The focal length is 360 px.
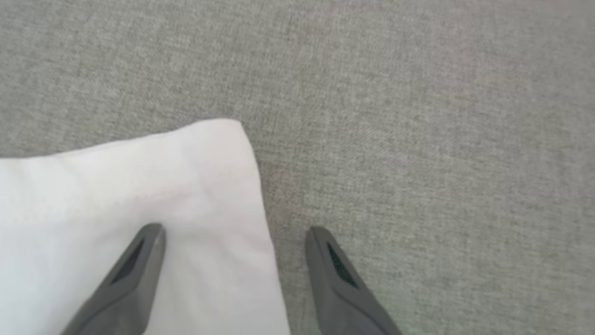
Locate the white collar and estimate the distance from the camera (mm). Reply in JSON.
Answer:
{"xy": [25, 250], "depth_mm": 100}

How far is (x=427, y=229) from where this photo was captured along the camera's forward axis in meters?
0.133

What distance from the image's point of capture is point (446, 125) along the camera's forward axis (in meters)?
0.147

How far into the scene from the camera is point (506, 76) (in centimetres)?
15.7

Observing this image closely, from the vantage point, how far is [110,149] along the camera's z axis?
114 mm

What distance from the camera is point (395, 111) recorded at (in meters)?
0.144

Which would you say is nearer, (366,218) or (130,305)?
(130,305)

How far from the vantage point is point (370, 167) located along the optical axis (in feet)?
0.445

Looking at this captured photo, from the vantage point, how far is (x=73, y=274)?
0.099 metres

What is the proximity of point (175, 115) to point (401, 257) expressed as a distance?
91 mm

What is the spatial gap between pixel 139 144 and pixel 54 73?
0.136ft

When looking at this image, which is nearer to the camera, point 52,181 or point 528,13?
point 52,181

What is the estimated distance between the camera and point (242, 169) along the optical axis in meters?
0.118

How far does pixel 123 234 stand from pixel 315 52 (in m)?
0.096

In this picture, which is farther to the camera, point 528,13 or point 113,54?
point 528,13

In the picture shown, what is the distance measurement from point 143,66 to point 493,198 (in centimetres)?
13.5

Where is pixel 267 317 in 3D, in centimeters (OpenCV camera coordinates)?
(-0.9, 4.8, 11.3)

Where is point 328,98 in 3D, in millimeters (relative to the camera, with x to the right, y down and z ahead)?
(11, -26, 140)
